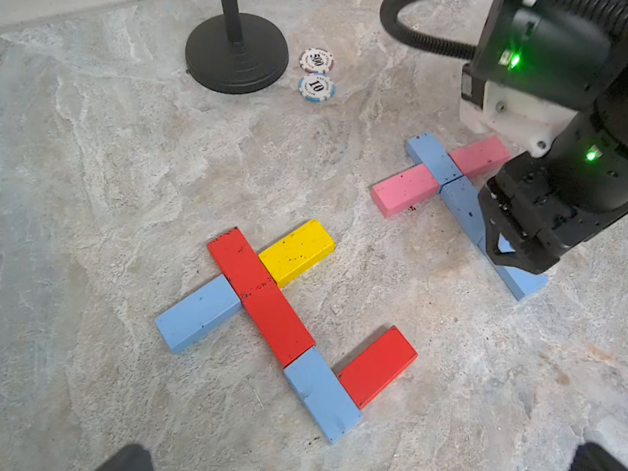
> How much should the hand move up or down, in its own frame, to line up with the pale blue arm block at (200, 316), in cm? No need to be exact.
down by 13 centimetres
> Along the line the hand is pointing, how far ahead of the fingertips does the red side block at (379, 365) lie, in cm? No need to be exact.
18 centimetres
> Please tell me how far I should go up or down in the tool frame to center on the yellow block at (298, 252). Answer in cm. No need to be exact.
down by 11 centimetres
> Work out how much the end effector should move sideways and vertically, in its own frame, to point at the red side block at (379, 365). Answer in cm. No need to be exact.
right by 1 centimetre, down by 16 centimetres
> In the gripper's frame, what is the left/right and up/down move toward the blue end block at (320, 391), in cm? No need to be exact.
left by 3 centimetres and down by 17 centimetres
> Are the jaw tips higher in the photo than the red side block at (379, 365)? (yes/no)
no
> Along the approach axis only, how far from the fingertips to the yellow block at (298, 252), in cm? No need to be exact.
26 centimetres
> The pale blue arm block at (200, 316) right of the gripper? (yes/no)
no
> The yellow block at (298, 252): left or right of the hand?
left
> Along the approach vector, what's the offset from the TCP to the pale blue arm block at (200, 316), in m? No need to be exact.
0.20 metres
